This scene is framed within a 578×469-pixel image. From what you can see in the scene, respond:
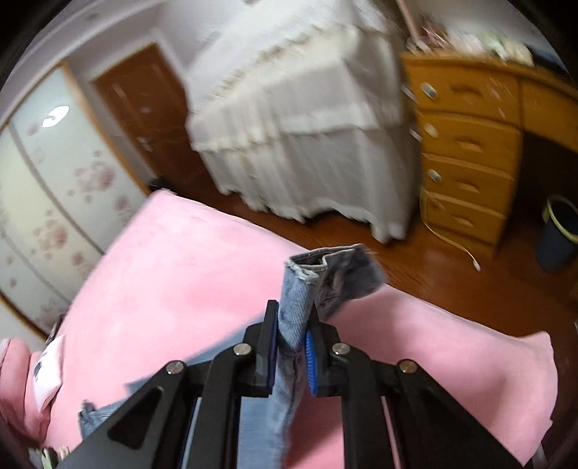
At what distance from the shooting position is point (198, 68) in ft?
3.394

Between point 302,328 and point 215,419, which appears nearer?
point 215,419

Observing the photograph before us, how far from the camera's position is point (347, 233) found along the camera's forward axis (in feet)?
3.346

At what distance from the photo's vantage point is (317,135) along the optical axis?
716mm

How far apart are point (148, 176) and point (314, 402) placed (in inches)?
103.03

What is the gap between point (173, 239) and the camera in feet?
1.814

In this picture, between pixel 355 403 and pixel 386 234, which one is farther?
pixel 386 234

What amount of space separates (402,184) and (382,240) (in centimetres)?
25.7

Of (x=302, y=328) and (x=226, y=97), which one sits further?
(x=226, y=97)

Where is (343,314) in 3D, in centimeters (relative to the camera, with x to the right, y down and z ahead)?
(5.7, 6.9, 22.2)

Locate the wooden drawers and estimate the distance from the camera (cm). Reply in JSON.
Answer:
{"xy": [466, 144], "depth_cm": 44.0}

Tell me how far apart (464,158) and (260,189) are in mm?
1056

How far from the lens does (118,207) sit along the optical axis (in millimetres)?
1491

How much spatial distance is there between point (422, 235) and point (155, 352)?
99.1 centimetres

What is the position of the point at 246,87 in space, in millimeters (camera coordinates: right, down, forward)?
(-194, -722, 787)

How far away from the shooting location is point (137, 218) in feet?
3.382

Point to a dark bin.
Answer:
(558, 235)

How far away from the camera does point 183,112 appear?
6.670 ft

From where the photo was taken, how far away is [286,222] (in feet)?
4.152
